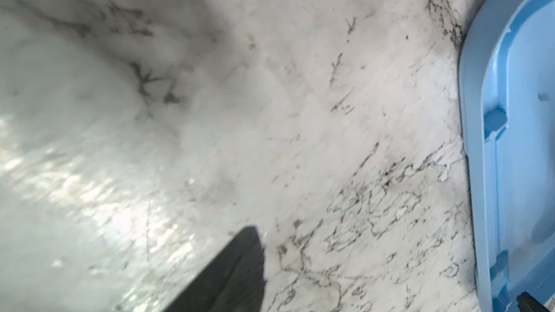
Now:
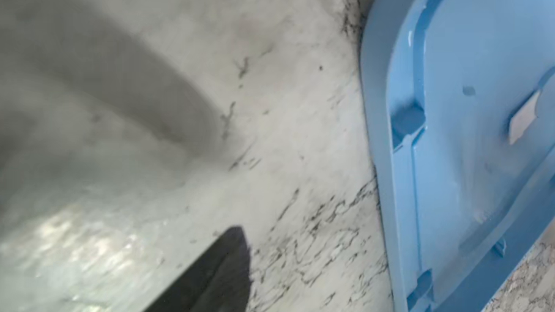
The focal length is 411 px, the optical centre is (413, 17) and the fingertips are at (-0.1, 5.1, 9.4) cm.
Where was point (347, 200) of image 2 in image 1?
[415, 165]
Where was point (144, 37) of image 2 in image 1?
out of view
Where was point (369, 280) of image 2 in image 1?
[425, 251]
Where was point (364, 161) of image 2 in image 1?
[433, 132]
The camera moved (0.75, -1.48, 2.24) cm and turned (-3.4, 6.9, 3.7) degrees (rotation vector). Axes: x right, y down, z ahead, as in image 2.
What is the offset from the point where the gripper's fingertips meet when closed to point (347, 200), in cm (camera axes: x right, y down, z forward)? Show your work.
Match in image 1: (415, 165)
Lens distortion: small
Without the rotation = (415, 165) rotated by (3.4, -6.9, -3.7) degrees = (374, 140)
Shift in y = 140 − 200 = -60 px
Pixels from centre = 140 − 17 = 123 px
Depth = (focal length × move down − pixels from centre × move ahead) ÷ shift = (411 × (-1.48) − 123 × 2.24) ÷ (-60) = (-608.28 − 275.52) ÷ (-60) = -883.8 ÷ (-60) = 14.7 cm
Right of the camera ≈ -2.4 cm
Down from the camera ≈ 6.2 cm
From the fingertips = (right, down, depth) − fingertips = (-2.4, 6.2, 14.7) − (-0.1, 5.1, 9.4) = (-2.3, 1.1, 5.3) cm
If I closed now, would that point be between the fingertips? no
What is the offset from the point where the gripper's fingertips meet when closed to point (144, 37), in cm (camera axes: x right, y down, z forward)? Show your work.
Match in image 1: out of view, so can't triangulate
Depth ≈ 8.2 cm
Right of the camera = (x − centre x) × depth ÷ focal length = (144 − 413) × 8.2 ÷ 411 = -5.4 cm
Down from the camera = (y − centre y) × depth ÷ focal length = (37 − 17) × 8.2 ÷ 411 = 0.4 cm
From the fingertips = (right, down, depth) − fingertips = (-5.4, 0.4, 8.2) − (-0.1, 5.1, 9.4) = (-5.3, -4.7, -1.2) cm
If I closed now, would that point be between the fingertips? no
